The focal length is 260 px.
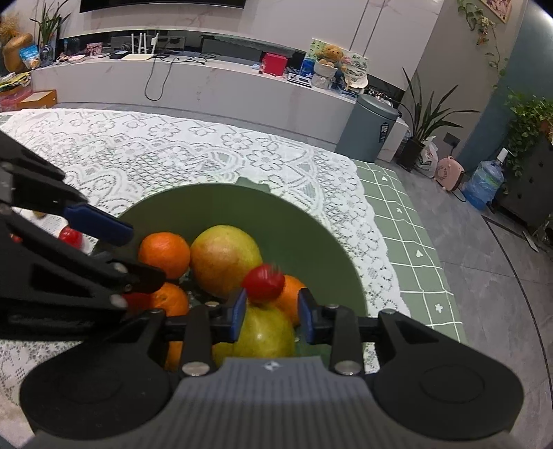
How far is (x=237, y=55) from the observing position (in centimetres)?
140.7

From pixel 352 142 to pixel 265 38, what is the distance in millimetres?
860

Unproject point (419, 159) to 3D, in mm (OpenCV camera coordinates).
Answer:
(1058, -529, 1607)

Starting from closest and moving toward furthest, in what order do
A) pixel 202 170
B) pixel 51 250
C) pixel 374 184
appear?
1. pixel 51 250
2. pixel 202 170
3. pixel 374 184

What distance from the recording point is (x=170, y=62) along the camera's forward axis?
3.826ft

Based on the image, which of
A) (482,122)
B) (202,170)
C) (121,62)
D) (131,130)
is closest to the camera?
(202,170)

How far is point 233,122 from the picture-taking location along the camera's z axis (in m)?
1.42

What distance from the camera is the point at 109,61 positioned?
1.10 m

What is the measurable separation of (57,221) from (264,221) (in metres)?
0.25

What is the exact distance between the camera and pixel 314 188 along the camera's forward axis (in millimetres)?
399

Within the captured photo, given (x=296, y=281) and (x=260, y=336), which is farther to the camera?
(x=296, y=281)

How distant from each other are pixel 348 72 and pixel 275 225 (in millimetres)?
1571

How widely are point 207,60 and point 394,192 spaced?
1.44 m

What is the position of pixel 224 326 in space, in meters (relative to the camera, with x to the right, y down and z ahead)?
(-0.019, 0.036, 0.095)

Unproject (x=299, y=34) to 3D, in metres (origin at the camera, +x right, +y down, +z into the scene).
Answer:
(0.164, -1.227, 1.247)

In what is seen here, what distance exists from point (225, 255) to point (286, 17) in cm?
163.9

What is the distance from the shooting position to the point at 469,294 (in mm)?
952

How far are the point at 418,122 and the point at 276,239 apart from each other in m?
1.75

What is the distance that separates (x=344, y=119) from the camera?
1418mm

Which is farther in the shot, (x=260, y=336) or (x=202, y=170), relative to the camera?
(x=202, y=170)

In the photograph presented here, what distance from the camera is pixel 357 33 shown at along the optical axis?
1207mm

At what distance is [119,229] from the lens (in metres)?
0.15
